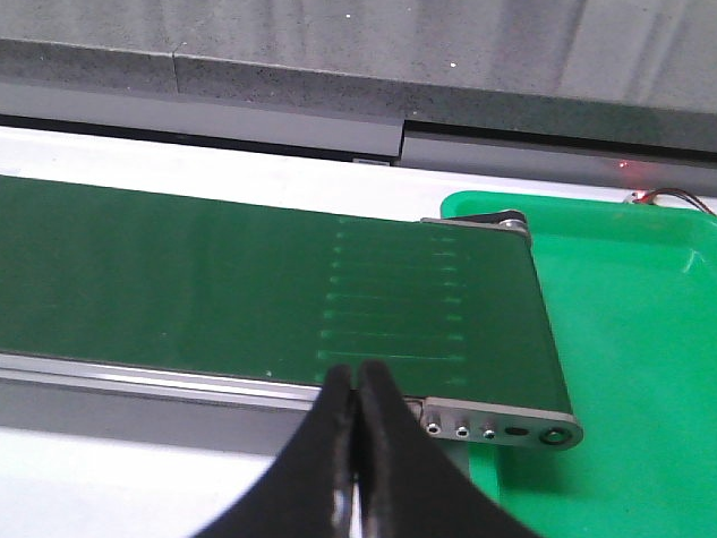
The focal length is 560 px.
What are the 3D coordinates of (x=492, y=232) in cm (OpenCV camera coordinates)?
(9.4, -2.6, 39.2)

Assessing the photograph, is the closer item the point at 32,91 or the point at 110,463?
the point at 110,463

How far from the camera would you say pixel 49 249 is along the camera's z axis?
34.3 centimetres

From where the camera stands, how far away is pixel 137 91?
0.541 metres

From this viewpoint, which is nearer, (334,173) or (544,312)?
(544,312)

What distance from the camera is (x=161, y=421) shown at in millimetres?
336

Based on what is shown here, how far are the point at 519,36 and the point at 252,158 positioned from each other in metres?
0.328

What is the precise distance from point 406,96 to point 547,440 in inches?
13.53

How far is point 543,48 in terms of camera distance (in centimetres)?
60.0

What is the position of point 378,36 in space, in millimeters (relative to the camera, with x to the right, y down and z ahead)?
(22, -246, 589)

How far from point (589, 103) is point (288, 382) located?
1.299 feet

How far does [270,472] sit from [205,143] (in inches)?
21.63

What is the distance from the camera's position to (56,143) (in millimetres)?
554

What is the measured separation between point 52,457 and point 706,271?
51.2cm

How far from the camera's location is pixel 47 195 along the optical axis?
1.248ft

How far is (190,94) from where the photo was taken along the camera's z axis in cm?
53.5

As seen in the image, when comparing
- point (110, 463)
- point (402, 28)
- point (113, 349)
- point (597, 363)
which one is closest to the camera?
point (113, 349)

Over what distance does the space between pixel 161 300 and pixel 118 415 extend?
7.6cm

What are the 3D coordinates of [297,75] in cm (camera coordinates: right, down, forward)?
(-5.6, -17.9, 51.2)

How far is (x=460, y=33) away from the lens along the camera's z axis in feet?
2.019

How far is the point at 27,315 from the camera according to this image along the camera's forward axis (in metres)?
0.304

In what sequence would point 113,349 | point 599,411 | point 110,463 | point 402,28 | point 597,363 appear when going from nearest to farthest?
point 113,349
point 110,463
point 599,411
point 597,363
point 402,28

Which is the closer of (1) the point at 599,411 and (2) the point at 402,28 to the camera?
(1) the point at 599,411
